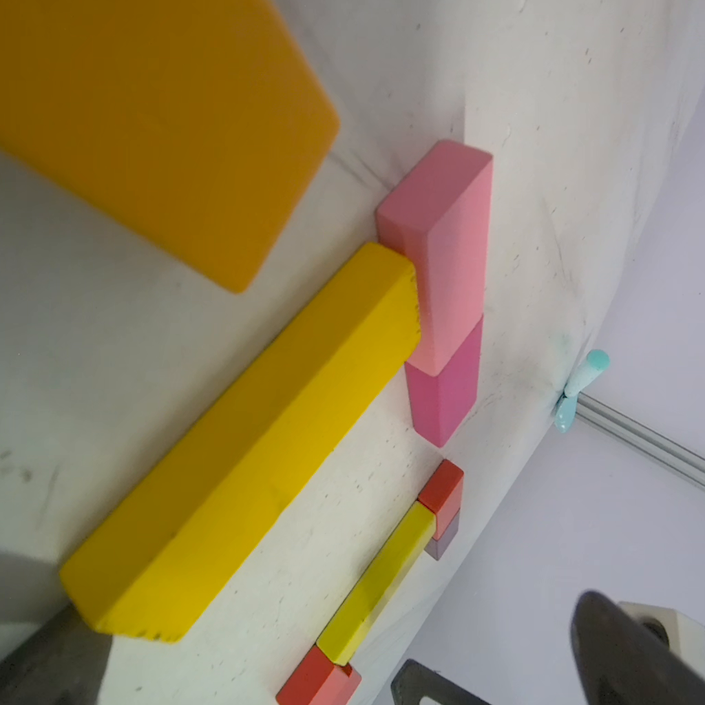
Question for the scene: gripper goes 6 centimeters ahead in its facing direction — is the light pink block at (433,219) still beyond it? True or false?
False
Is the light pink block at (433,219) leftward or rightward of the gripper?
Right
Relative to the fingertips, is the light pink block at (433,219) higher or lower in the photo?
Higher
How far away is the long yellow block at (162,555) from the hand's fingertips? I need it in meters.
0.039 meters
